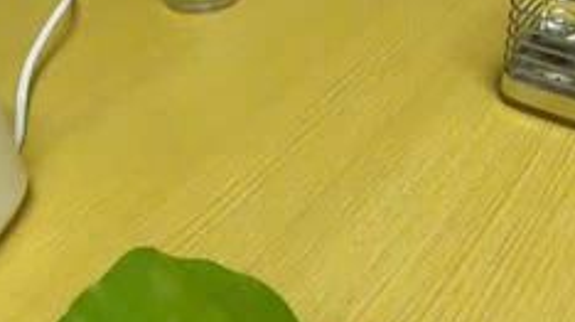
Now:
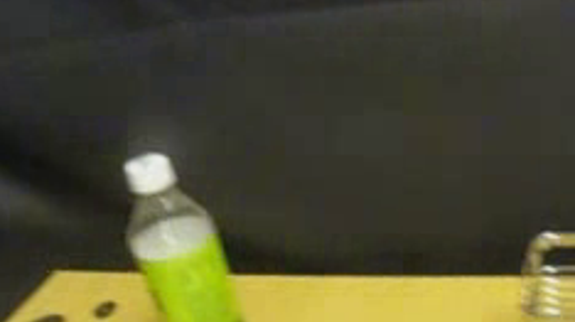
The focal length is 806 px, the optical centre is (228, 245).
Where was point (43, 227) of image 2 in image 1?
out of view
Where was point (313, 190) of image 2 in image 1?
out of view
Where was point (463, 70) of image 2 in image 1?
out of view
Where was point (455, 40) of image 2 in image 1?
out of view
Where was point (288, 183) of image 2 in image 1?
out of view
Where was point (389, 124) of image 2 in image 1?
out of view
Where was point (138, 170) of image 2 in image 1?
out of view
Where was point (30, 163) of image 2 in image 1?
out of view
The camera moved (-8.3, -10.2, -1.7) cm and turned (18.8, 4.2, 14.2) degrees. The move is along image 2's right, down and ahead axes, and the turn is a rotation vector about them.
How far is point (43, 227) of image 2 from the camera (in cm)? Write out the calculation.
Same point in image 1: out of view, so can't triangulate
Estimated depth ~ 86.5 cm
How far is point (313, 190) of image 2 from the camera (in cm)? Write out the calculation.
Same point in image 1: out of view, so can't triangulate
Estimated depth ~ 71.0 cm
